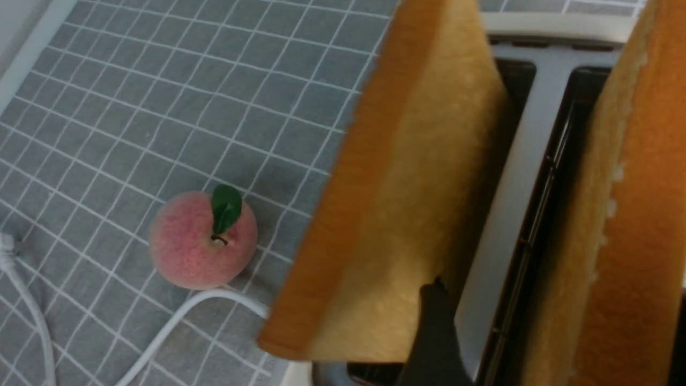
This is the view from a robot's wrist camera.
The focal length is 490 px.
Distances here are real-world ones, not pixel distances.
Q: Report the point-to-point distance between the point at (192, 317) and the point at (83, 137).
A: 286 mm
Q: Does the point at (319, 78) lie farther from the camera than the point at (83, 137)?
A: no
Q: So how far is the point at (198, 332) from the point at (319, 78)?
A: 243 mm
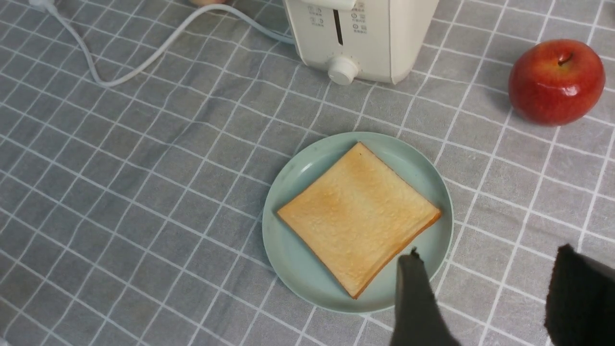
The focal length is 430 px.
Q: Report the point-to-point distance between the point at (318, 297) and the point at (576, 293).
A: 328 mm
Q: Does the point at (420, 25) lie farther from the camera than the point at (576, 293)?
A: yes
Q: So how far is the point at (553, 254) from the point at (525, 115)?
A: 134 mm
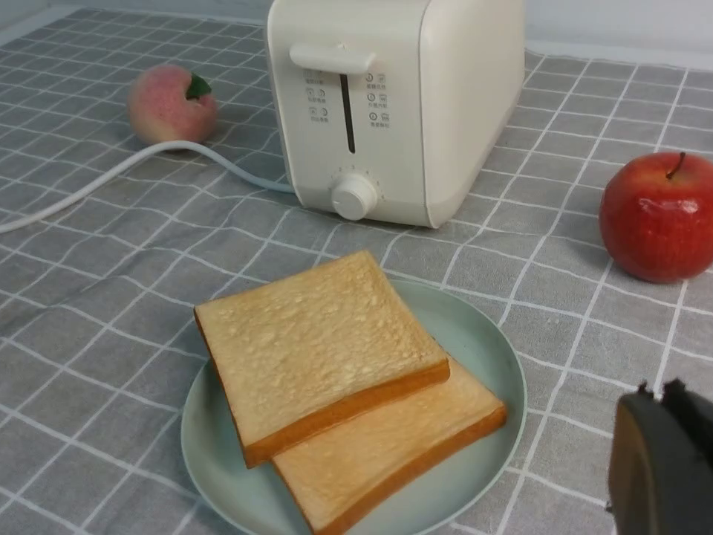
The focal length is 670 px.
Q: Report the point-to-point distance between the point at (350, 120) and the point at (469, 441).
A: 221 mm
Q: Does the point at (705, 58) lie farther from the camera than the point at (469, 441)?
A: yes
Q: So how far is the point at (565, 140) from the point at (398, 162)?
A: 212 mm
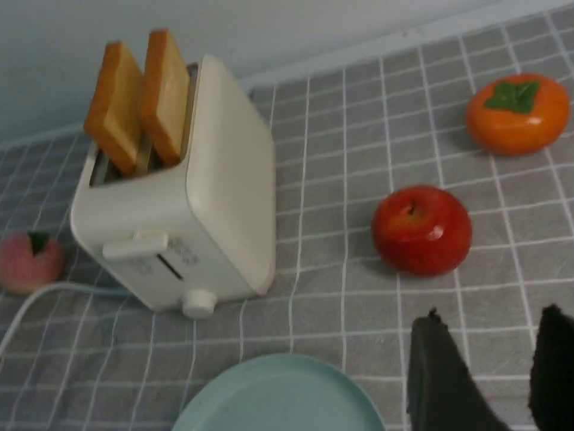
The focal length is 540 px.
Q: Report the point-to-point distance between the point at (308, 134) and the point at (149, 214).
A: 281 mm
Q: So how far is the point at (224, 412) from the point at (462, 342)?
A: 202 mm
